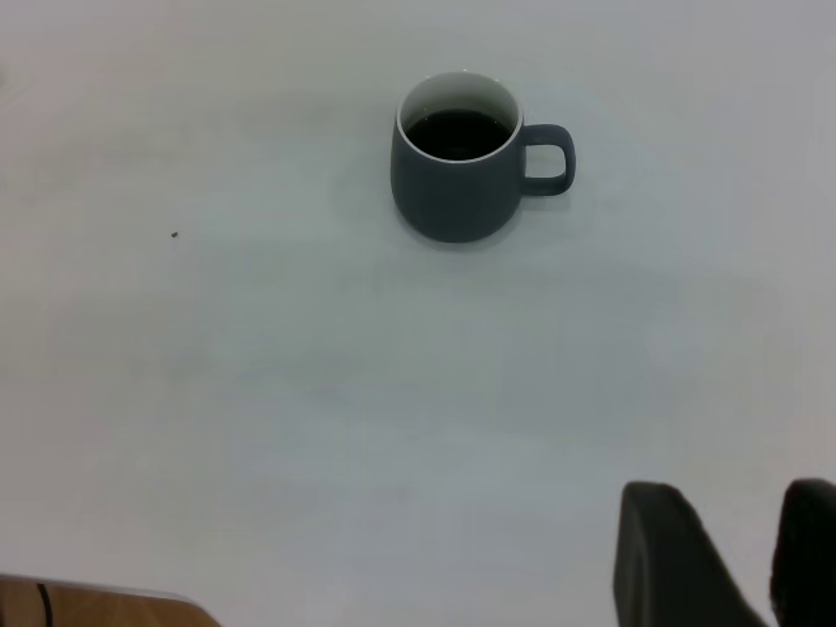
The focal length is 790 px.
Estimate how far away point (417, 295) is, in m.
0.547
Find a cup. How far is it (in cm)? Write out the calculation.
Location: (457, 195)
Edges: (429, 77), (510, 216)
Size in pixels = sqrt((510 - 429)^2 + (216 - 77)^2) = 161 px
Actual size ≈ 10.9 cm
Distance = focal length * actual size / size in pixels = 790 * 10.9 / 161 = 53.5 cm
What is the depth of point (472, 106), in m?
0.551
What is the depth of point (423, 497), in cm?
47.7
